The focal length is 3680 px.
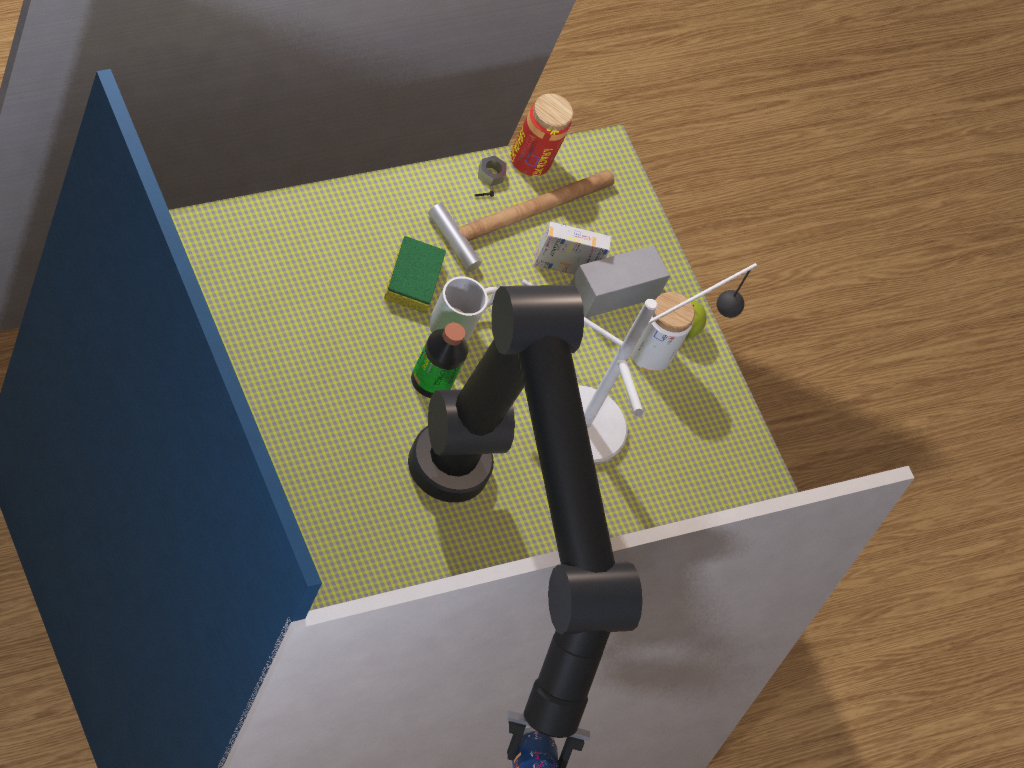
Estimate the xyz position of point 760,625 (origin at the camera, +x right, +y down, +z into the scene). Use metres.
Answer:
(0.364, 0.354, 5.395)

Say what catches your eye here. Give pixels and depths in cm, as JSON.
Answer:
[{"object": "jar", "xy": [664, 333], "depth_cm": 535.1}, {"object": "nut", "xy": [494, 165], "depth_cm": 555.0}]

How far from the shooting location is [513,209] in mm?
5495

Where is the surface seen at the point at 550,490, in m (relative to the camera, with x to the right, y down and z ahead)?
(0.050, 0.140, 4.826)

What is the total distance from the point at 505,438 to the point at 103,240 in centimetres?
62.1

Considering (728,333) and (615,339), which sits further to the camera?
(728,333)

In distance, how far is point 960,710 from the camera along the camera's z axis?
6.078 metres

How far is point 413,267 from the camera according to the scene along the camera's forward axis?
538.4cm

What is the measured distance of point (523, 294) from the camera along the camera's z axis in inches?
190.42

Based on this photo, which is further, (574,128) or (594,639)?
(574,128)

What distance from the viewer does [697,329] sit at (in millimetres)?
5453

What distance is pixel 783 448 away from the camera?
20.535ft

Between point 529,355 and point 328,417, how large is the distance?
0.501 meters

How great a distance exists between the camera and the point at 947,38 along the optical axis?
6851 millimetres

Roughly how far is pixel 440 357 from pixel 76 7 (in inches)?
28.23

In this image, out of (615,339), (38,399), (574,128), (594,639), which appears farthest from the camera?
(574,128)

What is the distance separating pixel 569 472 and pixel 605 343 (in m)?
0.658

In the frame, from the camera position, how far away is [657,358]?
5403 millimetres
